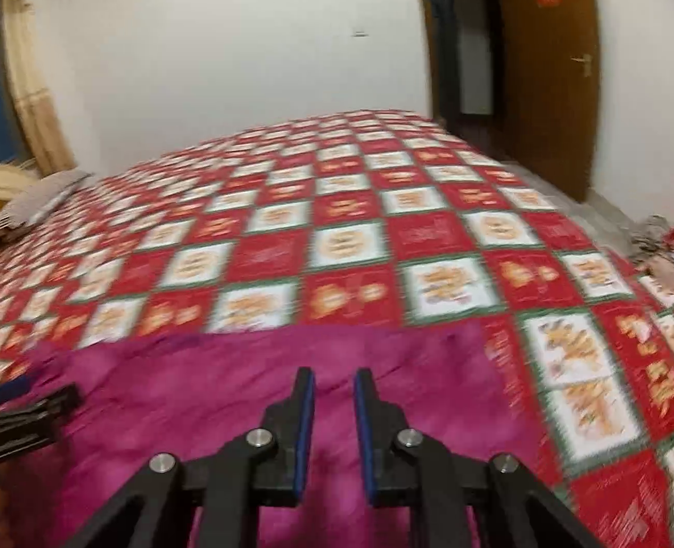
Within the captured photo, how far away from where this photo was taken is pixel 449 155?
0.581 m

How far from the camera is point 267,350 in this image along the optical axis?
0.746ft

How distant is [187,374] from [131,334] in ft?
0.434

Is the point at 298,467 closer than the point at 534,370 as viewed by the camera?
Yes

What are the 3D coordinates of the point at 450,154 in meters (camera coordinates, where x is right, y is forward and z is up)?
(0.230, 0.585, 0.247)

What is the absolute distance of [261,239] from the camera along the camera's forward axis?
0.401 m

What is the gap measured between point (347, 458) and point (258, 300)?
0.190 meters

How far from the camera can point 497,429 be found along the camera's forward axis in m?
0.155

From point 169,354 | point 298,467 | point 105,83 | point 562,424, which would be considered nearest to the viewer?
point 298,467

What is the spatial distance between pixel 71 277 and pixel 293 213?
0.434m

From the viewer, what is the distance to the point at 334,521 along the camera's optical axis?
0.131 m

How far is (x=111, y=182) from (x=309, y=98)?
1305 mm

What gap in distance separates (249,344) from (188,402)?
0.066m

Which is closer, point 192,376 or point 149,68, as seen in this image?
point 192,376

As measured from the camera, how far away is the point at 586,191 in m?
1.553

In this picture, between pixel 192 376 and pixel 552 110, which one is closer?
pixel 192 376

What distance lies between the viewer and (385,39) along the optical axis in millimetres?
1627

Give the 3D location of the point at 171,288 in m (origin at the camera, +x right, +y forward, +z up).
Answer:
(-0.200, 0.344, -0.015)

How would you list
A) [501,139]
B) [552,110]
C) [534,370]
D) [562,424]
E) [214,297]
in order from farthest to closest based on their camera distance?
[501,139], [552,110], [214,297], [534,370], [562,424]

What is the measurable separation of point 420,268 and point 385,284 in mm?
42

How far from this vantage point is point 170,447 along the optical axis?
167 millimetres

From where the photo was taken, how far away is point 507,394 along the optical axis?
0.185m

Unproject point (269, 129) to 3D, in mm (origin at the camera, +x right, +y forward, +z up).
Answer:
(-248, 1076, 540)
